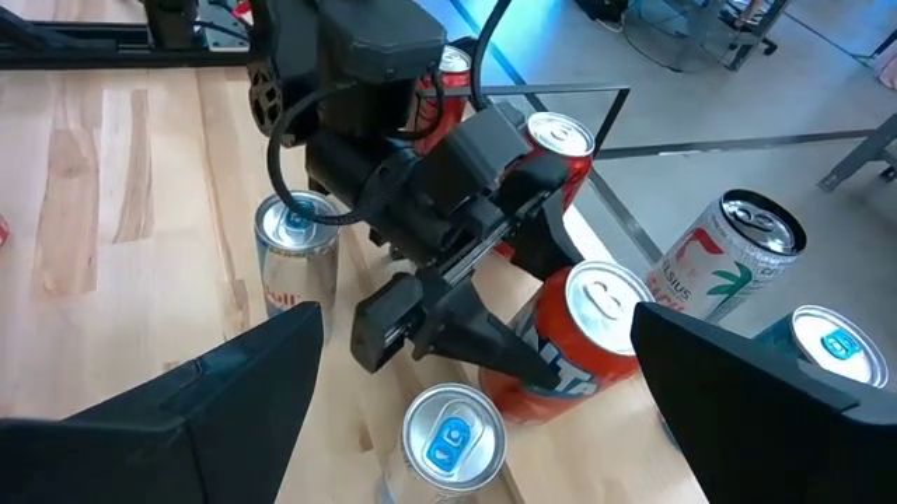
**Reading the photo as a north-up map, which of the silver can located at 743,242 or the red Coca-Cola can located at 456,58 would you reach first when walking in from its northern edge?**
the red Coca-Cola can

**Suppose someone at the camera is told the silver can located at 743,242 is rightward of the red Coca-Cola can located at 456,58. Were they told the truth?**
yes

**If the camera's near clipping plane were pushed steadily outward, which of the red Coca-Cola can located at 456,58 or the silver can located at 743,242 would get clipped first?**
the silver can

**From the camera, which is not to the right of the other, the red Coca-Cola can located at 456,58 or the silver can located at 743,242?**
the red Coca-Cola can

**Suppose a leash fixed at the camera lets a toy go as far as the silver can located at 743,242 at most. Could the toy get to the red Coca-Cola can located at 456,58?**
no

